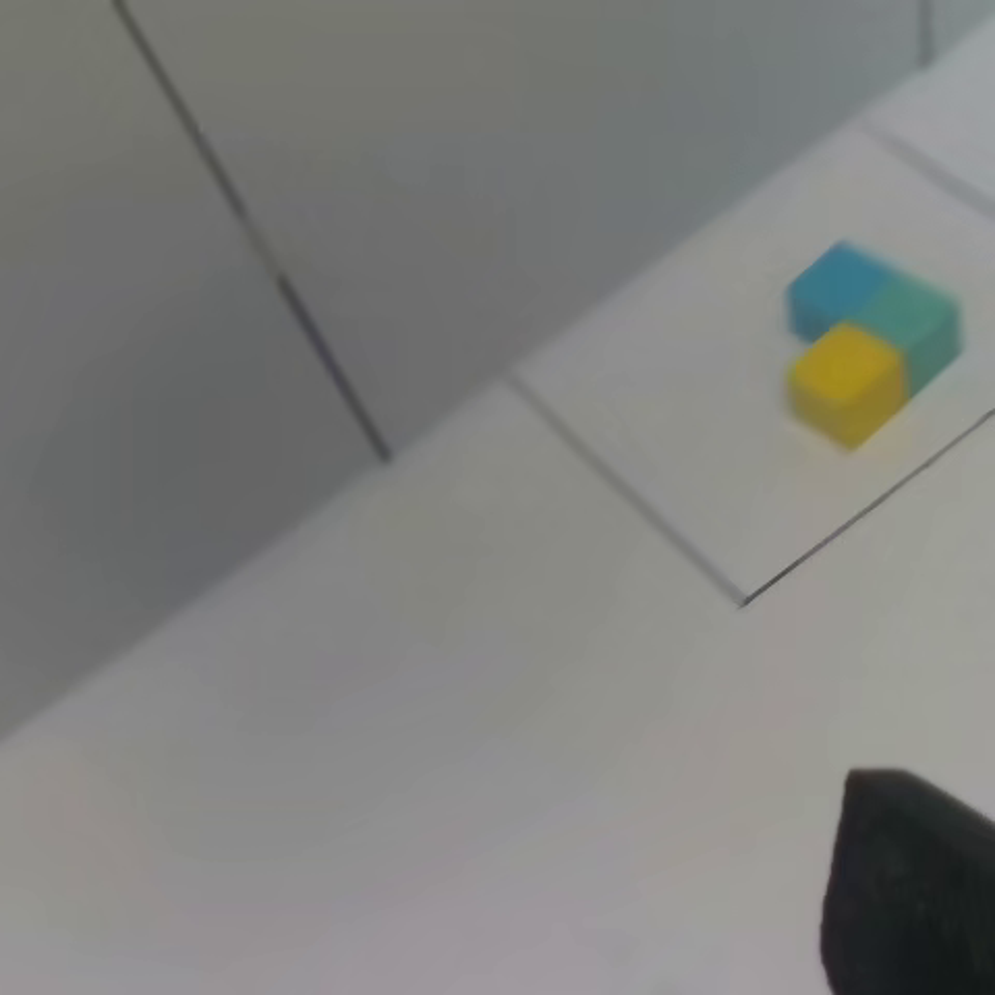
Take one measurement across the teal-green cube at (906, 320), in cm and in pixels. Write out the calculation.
Real span ≈ 4.7 cm
Edge pixels: (879, 290), (946, 363)
Span in the image = √((946 - 879)² + (363 - 290)²) = 99 px
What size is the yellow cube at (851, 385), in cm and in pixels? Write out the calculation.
Real span ≈ 4.9 cm
Edge pixels: (812, 346), (885, 419)
Span in the image = √((885 - 812)² + (419 - 346)²) = 103 px
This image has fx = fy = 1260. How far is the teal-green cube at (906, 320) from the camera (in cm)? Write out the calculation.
Distance from the camera = focal length × real span / span in the image = 1260 × 4.7 / 99 = 59.8 cm
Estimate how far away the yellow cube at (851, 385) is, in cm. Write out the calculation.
Distance from the camera = focal length × real span / span in the image = 1260 × 4.9 / 103 = 59.9 cm
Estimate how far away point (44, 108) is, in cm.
52.1
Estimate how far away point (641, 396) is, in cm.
68.1
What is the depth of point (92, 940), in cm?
66.1
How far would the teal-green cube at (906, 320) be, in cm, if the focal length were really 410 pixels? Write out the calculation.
Distance from the camera = focal length × real span / span in the image = 410 × 4.7 / 99 = 19.5 cm
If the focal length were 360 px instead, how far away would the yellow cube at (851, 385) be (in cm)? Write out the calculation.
Distance from the camera = focal length × real span / span in the image = 360 × 4.9 / 103 = 17.1 cm
